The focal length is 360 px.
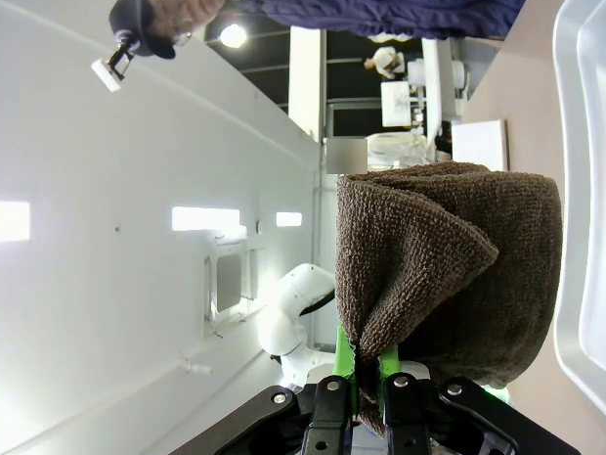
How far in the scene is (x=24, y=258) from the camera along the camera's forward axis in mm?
1359

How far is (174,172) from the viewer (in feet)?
8.369

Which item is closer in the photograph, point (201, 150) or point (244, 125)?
point (201, 150)

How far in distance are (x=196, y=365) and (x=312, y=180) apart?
12.467 ft

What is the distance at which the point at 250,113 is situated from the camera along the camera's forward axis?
147.76 inches

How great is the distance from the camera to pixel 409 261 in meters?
0.112

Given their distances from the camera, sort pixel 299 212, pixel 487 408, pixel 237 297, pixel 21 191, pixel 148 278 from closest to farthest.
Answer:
pixel 487 408
pixel 21 191
pixel 148 278
pixel 237 297
pixel 299 212

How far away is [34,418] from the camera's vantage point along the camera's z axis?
1.264 meters

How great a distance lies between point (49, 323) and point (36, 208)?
0.593m

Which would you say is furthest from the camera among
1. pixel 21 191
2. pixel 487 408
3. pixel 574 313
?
pixel 21 191

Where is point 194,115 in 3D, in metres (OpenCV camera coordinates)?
(-0.893, -0.924, 2.757)

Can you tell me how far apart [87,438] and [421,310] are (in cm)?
231.4

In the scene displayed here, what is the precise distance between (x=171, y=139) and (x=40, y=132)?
1.147 metres

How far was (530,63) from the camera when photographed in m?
0.400

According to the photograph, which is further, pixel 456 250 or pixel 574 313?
pixel 574 313

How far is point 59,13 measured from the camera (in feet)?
4.557

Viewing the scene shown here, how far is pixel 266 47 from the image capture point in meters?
5.543

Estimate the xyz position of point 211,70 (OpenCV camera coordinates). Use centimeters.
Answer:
(-82.4, -143.0, 297.2)

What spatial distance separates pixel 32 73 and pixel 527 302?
2064 mm

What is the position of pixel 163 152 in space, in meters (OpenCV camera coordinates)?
(-1.008, -0.552, 2.421)

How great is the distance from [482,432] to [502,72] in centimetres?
64.7

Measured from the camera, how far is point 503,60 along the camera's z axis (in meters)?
0.516

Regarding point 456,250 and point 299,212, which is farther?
point 299,212
